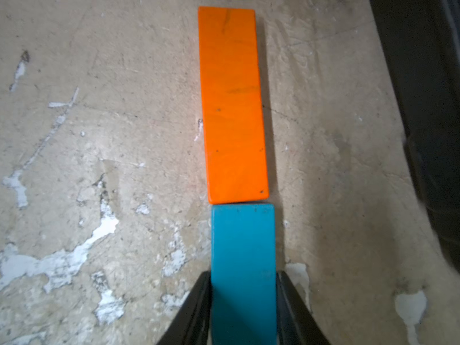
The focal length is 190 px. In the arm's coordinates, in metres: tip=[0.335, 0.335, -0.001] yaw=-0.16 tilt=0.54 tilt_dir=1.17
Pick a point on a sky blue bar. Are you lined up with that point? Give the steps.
Sky blue bar: at (243, 321)
Where the gripper would land: (242, 283)
Gap right in the picture ≈ 0.000 m
Gap up in the picture ≈ -0.011 m
Picture right, in the arm's axes = (cos(yaw), sin(yaw)) = (cos(-0.16), sin(-0.16)) = (0.987, -0.159)
Picture up, in the arm's axes = (-sin(yaw), cos(yaw)) = (0.159, 0.987)
Move = gap right · picture right + gap up · picture up = 0.000 · (0.987, -0.159) + (-0.011) · (0.159, 0.987) = (-0.002, -0.011) m
Goal = tip + move = (0.335, 0.335) + (-0.002, -0.011) = (0.333, 0.324) m
Length of the move = √((-0.002)² + (-0.011)²) = 0.011 m
Lined up (within 0.02 m)? 0.011 < 0.02, so yes
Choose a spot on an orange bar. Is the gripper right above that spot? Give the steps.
Orange bar: at (230, 77)
Where the gripper would land: (242, 283)
Gap right in the picture ≈ -0.008 m
Gap up in the picture ≈ 0.093 m
Picture right, in the arm's axes = (cos(yaw), sin(yaw)) = (cos(-0.16), sin(-0.16)) = (0.987, -0.159)
Picture up, in the arm's axes = (-sin(yaw), cos(yaw)) = (0.159, 0.987)
Move = gap right · picture right + gap up · picture up = -0.008 · (0.987, -0.159) + 0.093 · (0.159, 0.987) = (0.007, 0.093) m
Goal = tip + move = (0.335, 0.335) + (0.007, 0.093) = (0.342, 0.428) m
Length of the move = √(0.007² + 0.093²) = 0.093 m
Lined up (within 0.02 m)? 0.093 ≥ 0.02, so no
